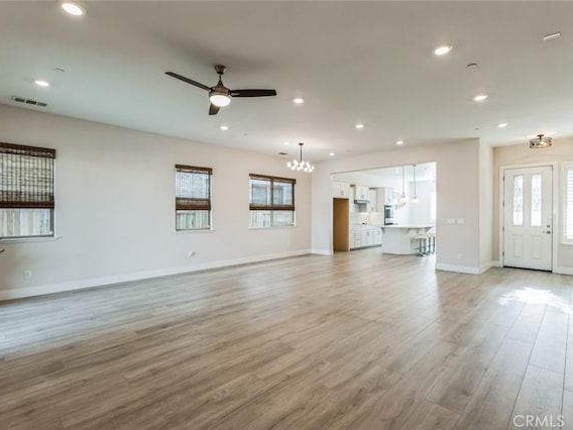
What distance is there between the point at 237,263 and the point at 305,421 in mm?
6132

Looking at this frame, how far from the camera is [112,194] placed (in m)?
5.96

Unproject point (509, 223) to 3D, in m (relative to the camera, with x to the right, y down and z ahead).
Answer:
(5.54, 0.21, 7.22)

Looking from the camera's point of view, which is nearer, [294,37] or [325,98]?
[294,37]

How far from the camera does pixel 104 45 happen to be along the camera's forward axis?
3135mm

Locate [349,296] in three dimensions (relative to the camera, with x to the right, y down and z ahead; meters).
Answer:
(1.05, 1.35, 4.93)

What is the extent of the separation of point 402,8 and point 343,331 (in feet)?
10.6

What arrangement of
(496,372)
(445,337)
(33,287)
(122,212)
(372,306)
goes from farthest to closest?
(122,212) → (33,287) → (372,306) → (445,337) → (496,372)

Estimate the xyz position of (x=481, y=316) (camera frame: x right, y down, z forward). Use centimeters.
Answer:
(259, 135, 388)

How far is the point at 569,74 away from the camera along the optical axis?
3.46m

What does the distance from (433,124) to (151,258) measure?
6293mm

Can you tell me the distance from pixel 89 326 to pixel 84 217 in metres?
2.63

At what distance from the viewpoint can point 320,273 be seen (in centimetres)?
686

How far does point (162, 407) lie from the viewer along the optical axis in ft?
7.14

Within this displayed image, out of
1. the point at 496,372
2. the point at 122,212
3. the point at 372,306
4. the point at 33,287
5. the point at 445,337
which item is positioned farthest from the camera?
the point at 122,212

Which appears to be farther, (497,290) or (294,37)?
(497,290)

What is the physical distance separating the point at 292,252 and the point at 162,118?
5.50 m

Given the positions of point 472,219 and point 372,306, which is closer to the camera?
point 372,306

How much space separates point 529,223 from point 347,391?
7181mm

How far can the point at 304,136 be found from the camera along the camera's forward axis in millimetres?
6627

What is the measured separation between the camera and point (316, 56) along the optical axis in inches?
126

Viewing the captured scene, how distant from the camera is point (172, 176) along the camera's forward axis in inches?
267

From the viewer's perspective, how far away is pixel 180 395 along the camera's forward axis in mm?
2315
